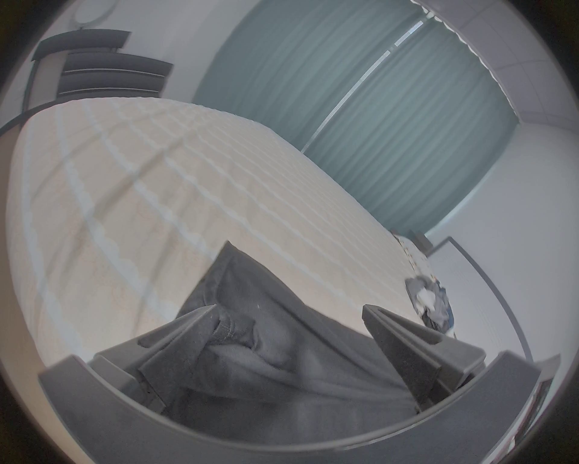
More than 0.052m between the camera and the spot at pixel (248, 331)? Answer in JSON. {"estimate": true}
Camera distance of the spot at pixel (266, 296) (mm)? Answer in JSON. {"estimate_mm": 150}
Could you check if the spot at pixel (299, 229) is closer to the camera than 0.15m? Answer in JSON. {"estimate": false}
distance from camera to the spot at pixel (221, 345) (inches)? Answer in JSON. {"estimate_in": 3.7}
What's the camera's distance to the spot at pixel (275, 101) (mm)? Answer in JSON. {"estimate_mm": 1320}
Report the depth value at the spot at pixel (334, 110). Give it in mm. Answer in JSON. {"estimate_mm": 1232}
